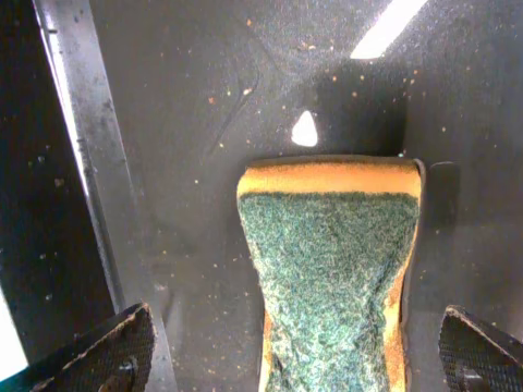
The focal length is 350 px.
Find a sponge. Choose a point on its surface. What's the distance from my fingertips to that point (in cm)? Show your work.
Where the fingertips would meet: pixel (294, 324), depth ≈ 9.5 cm
Sponge: pixel (328, 207), depth ≈ 9.8 cm
Ahead = object depth − fingertip depth = 9.8 − 9.5 = 0.3 cm
Right of the fingertips ≈ 0.9 cm
Down from the fingertips ≈ -3.1 cm
Total distance = √(ahead² + right² + down²) = √(0.3² + 0.9² + (-3.1)²) = 3.2 cm
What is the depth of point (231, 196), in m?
0.13
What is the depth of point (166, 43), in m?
0.12
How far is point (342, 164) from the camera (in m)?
0.11
